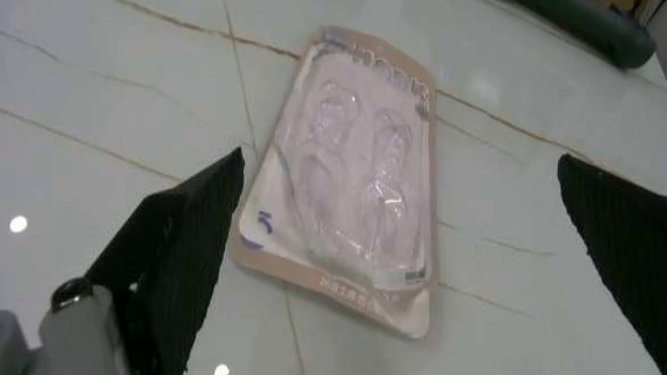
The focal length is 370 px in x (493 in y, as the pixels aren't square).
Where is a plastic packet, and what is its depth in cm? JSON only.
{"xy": [338, 213], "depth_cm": 21.0}
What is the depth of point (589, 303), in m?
0.229
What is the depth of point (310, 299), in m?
0.178
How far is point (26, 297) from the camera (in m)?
0.144
